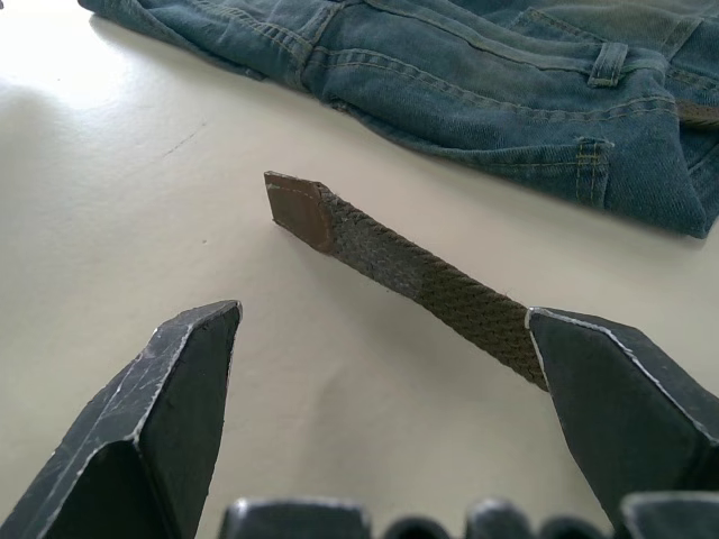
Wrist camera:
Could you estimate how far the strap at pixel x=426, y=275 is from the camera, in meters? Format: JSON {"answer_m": 0.133}
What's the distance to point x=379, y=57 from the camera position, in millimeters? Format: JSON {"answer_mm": 246}
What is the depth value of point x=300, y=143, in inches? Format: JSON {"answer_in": 8.8}
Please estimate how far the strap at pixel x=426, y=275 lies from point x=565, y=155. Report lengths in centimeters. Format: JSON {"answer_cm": 10.2}
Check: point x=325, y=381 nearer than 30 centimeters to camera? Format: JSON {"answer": true}
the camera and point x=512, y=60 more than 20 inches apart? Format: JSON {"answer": false}
